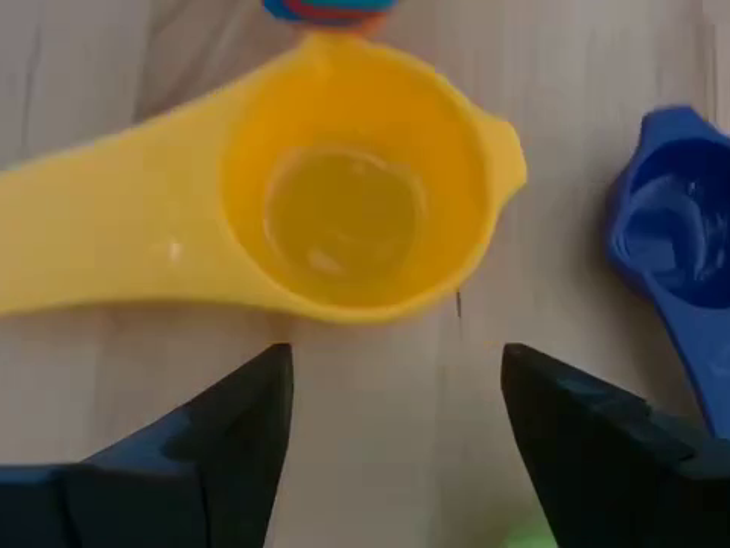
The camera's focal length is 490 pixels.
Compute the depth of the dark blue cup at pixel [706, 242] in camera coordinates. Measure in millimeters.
153 mm.
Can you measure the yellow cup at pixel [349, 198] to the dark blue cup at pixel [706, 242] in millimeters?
112 mm.
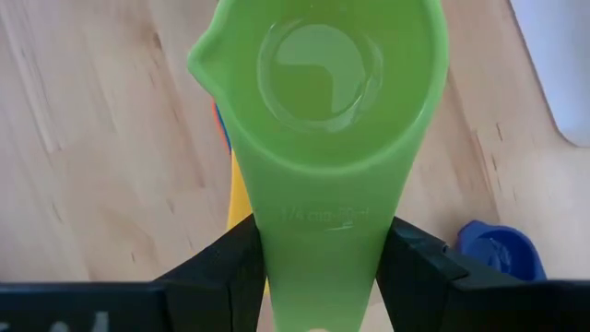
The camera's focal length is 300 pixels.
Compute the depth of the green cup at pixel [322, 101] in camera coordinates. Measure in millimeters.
88 mm.
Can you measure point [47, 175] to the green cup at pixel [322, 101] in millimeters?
210 mm.
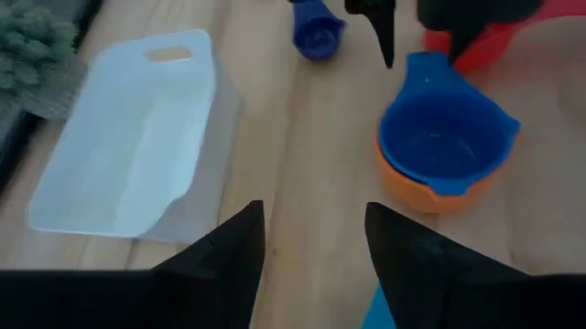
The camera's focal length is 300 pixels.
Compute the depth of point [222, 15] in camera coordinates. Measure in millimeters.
399 mm.
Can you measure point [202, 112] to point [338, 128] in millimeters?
157 mm.
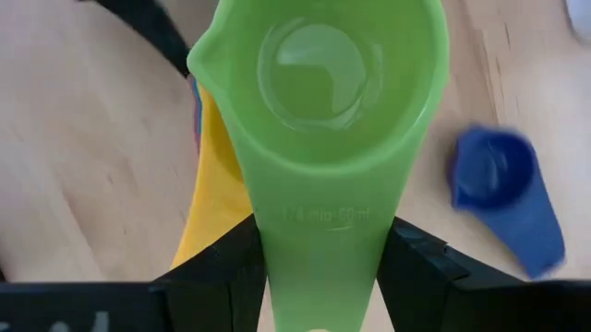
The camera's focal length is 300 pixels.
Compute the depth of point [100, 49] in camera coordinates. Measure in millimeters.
179 mm.
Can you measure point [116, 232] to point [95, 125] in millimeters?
70 mm.
